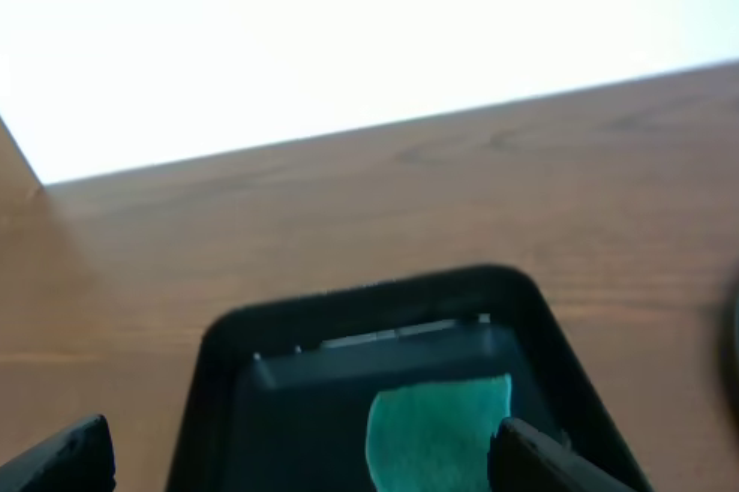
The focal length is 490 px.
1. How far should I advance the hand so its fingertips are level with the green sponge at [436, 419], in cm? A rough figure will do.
It's 10 centimetres.
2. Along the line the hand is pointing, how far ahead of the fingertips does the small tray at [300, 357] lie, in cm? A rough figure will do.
The small tray at [300, 357] is 18 centimetres ahead.
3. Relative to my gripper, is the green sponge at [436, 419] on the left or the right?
Right!
